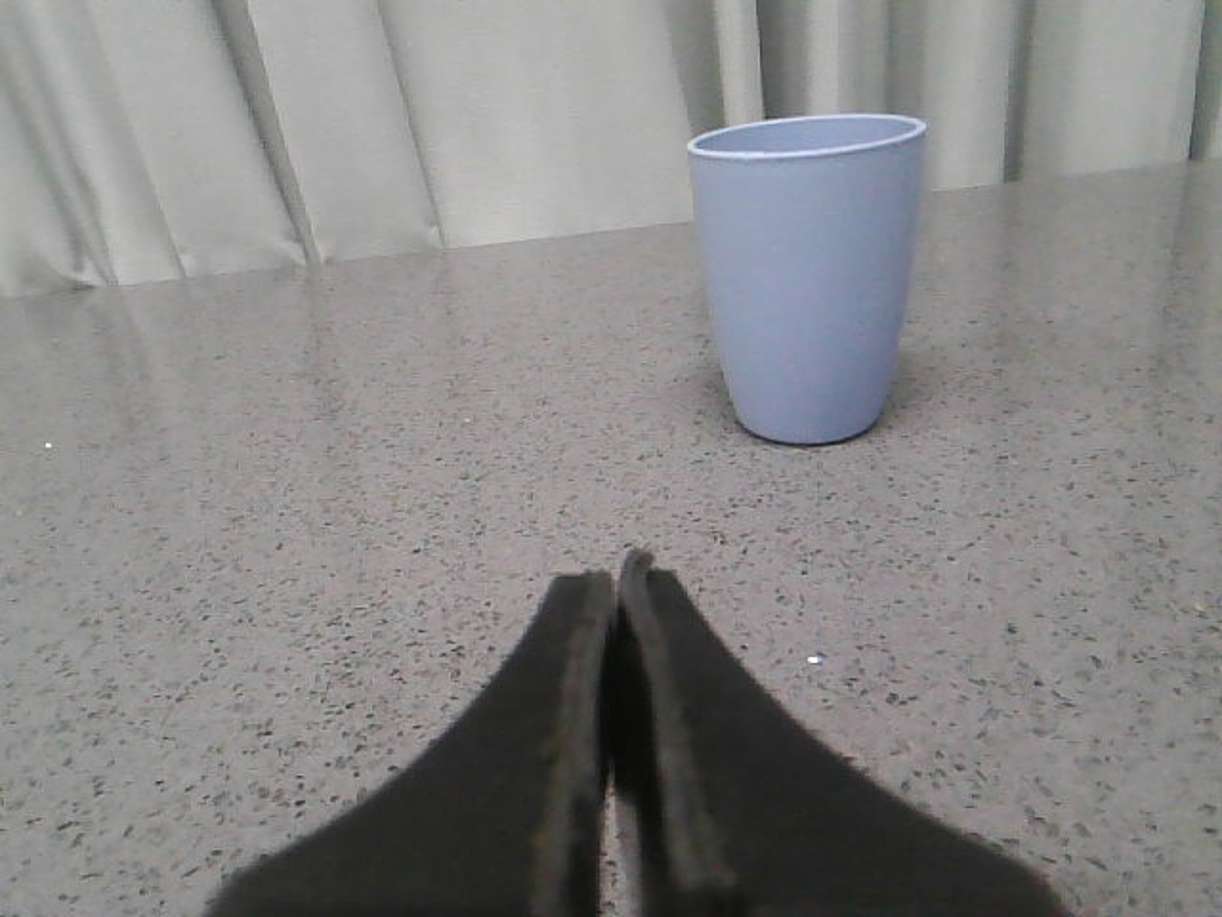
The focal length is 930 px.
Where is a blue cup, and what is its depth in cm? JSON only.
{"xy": [808, 201], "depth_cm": 28.4}
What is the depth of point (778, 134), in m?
0.346
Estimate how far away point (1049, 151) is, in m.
0.708
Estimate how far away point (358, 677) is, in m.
0.243
